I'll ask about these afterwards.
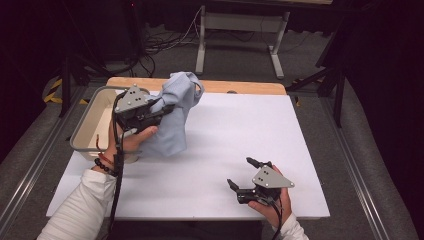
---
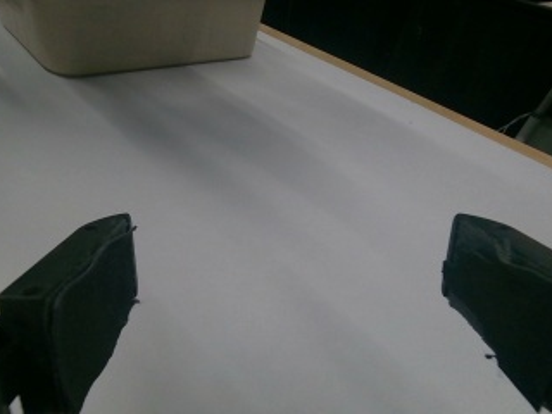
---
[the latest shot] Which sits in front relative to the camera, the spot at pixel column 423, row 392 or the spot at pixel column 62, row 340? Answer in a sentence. It looks like the spot at pixel column 62, row 340 is nearer.
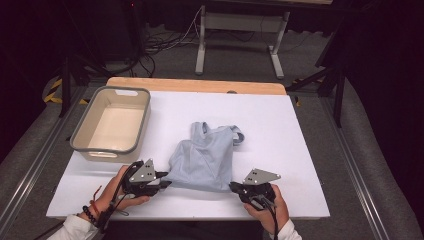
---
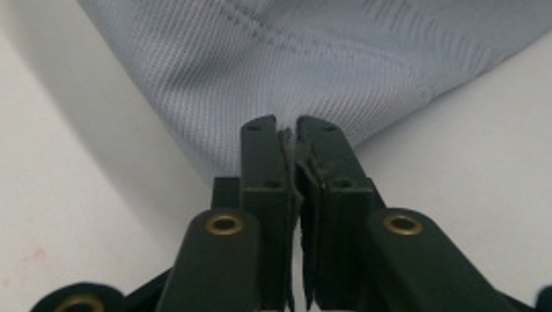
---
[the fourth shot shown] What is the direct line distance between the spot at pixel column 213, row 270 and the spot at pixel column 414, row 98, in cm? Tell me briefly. About 9.4 cm, straight-line.
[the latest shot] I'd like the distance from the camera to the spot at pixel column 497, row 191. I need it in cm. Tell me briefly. Depth: 13.9 cm.
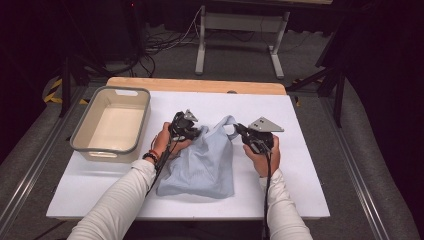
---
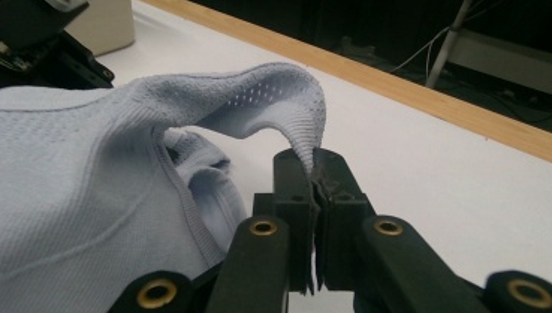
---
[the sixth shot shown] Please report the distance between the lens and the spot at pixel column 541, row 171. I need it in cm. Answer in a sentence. The camera is 27.4 cm from the spot at pixel column 541, row 171.
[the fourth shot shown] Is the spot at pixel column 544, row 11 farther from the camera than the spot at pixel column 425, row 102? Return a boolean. true
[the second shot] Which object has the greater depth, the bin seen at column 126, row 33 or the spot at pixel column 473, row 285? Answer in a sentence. The bin seen at column 126, row 33 is farther.
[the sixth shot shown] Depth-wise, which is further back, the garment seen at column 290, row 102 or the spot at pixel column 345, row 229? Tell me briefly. The garment seen at column 290, row 102, by depth.
